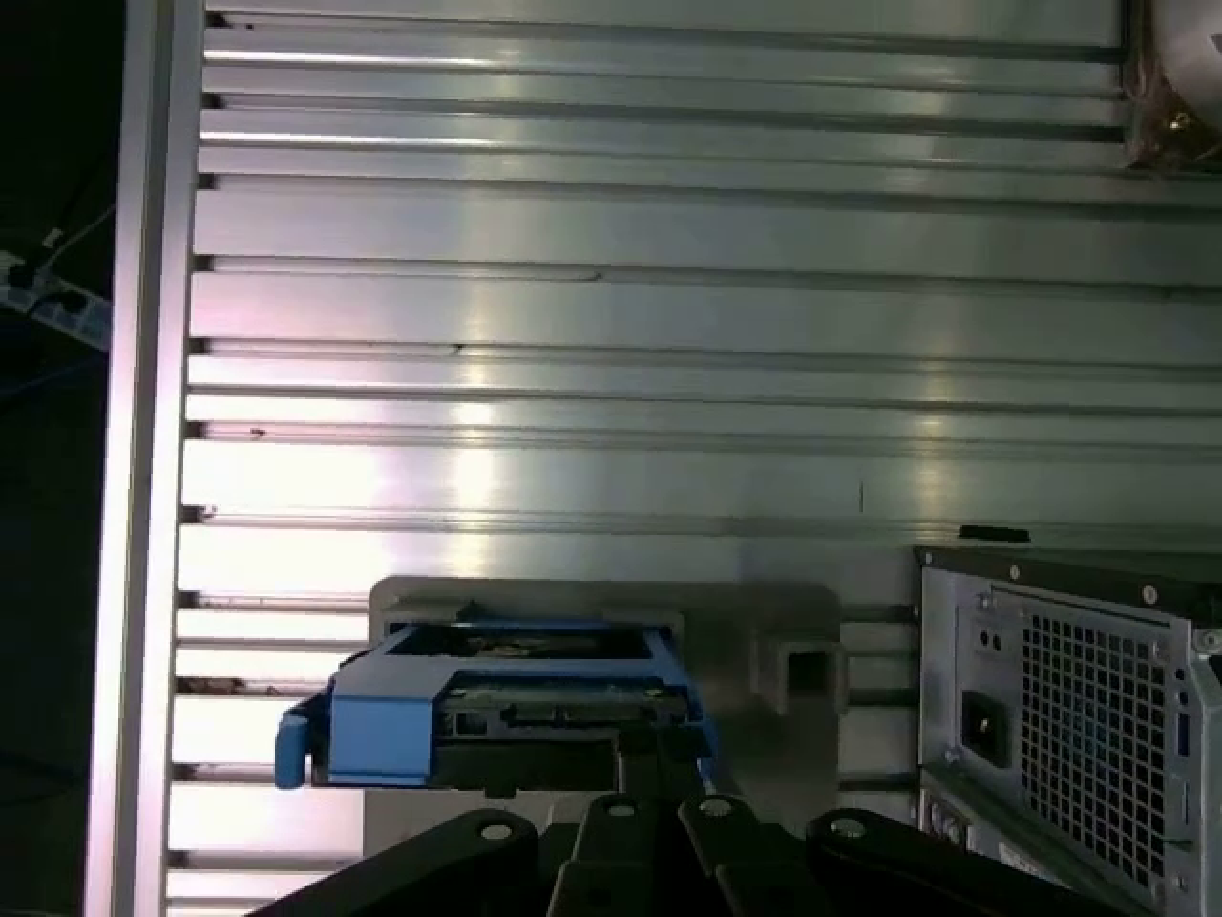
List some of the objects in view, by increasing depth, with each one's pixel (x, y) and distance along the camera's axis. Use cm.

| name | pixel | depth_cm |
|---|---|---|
| metal computer case | [1072, 734] | 25.8 |
| white power strip | [92, 323] | 115.6 |

